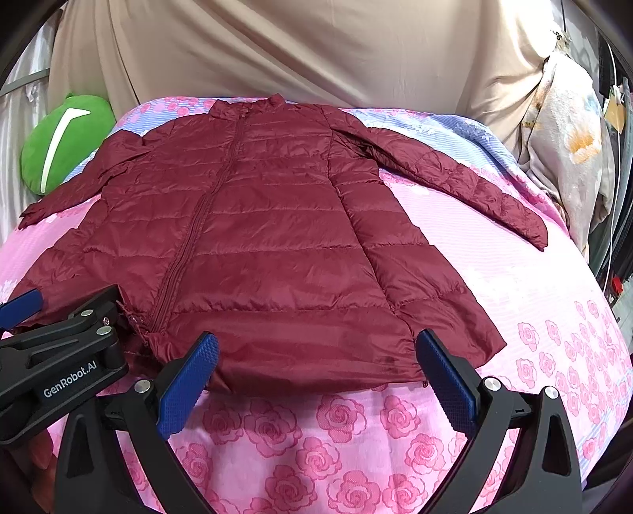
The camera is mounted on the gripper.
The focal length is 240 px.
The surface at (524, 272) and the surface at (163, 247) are four hundred eighty-three millimetres apart.
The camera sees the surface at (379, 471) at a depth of one hundred twenty-three millimetres.
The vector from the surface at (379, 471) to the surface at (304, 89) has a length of seven hundred fifty-seven millimetres.
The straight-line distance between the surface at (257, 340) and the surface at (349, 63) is six hundred sixty-six millimetres.
